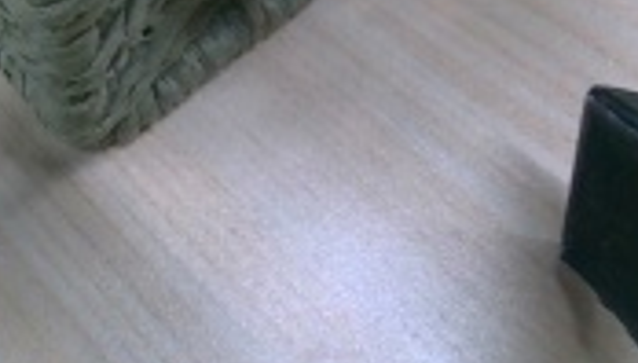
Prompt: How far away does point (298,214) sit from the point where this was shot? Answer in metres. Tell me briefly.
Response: 0.144 metres from the camera.

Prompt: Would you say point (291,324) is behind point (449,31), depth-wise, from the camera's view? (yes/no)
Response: No.

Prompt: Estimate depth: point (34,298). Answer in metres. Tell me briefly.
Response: I'd estimate 0.134 metres.

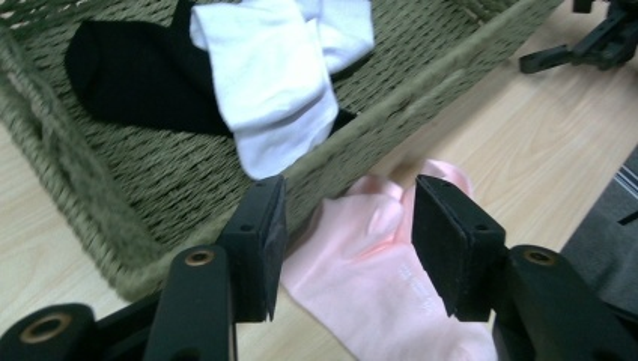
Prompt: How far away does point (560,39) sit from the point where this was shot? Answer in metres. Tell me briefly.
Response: 0.367 metres from the camera.

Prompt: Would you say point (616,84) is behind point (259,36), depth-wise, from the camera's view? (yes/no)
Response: Yes.

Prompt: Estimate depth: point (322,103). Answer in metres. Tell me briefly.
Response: I'd estimate 0.241 metres.

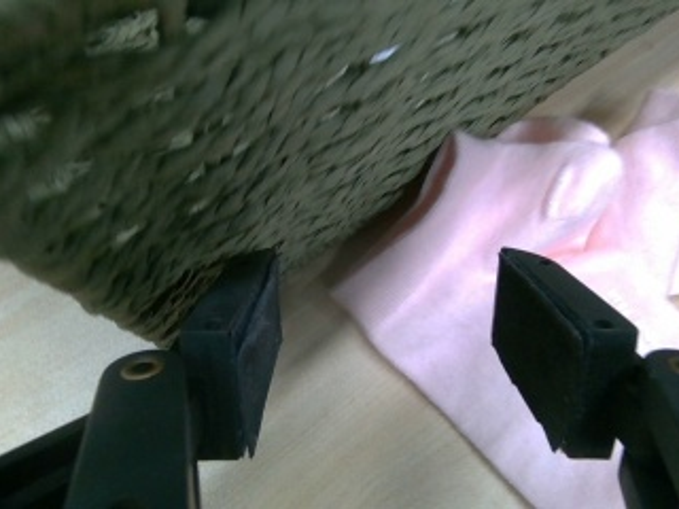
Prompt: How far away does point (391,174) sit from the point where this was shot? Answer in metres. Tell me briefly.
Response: 0.134 metres from the camera.

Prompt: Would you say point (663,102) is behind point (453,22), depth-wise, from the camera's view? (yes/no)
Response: Yes.

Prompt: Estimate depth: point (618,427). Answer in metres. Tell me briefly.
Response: I'd estimate 0.071 metres.

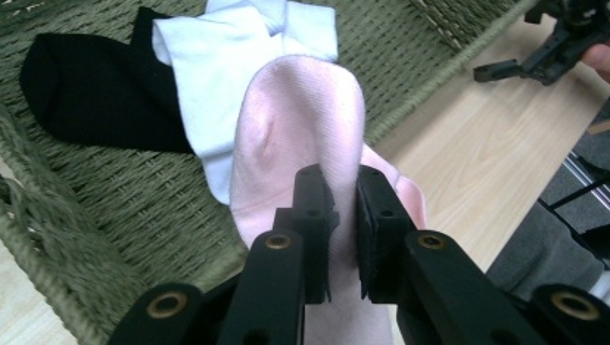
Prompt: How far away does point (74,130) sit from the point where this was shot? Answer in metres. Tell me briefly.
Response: 0.226 metres from the camera.

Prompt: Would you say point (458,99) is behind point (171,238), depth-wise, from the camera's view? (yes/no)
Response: Yes.

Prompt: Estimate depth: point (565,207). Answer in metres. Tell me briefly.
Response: I'd estimate 1.172 metres.

